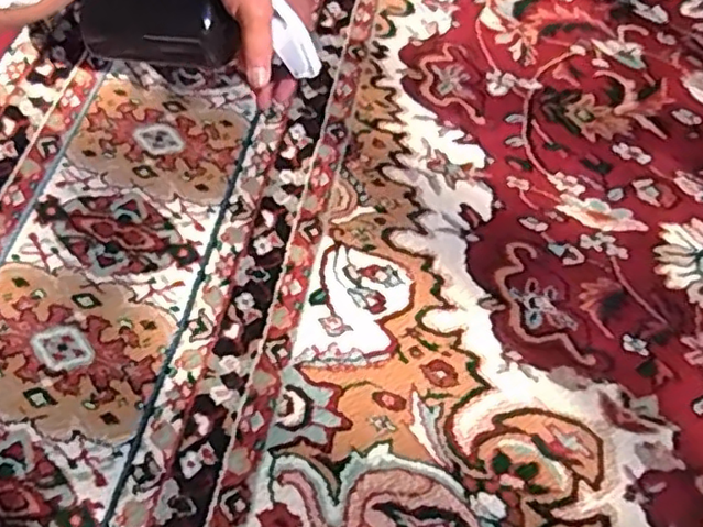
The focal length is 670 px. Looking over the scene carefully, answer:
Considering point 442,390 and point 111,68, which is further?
point 111,68

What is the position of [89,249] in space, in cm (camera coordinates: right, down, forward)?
(-24.9, -1.3, 60.4)

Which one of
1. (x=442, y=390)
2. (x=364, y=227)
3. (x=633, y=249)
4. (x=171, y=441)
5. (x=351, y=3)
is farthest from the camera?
(x=351, y=3)

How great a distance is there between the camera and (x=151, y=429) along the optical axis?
539 millimetres

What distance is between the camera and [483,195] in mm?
761

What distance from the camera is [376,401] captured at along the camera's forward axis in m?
0.609

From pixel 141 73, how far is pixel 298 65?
25.9 cm

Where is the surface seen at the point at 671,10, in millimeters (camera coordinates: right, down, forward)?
(430, -353, 1026)

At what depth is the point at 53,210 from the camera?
612 millimetres

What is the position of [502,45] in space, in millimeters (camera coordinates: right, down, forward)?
(185, -280, 904)

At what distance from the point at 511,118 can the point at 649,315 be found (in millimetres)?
265

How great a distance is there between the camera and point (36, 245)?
1.930ft

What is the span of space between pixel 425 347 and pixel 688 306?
284 mm

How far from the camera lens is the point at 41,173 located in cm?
62.3

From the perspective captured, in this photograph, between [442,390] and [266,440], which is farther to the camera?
[442,390]

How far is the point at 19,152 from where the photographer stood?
62.2 cm

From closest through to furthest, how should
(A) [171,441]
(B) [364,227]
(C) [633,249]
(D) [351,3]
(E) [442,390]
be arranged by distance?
(A) [171,441]
(E) [442,390]
(B) [364,227]
(C) [633,249]
(D) [351,3]

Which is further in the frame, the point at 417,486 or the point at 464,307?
the point at 464,307

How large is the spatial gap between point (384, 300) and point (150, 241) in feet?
0.761

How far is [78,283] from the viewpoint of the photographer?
1.911 ft

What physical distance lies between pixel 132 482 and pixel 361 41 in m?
0.587

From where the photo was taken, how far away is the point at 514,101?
854mm

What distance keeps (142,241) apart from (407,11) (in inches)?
19.45
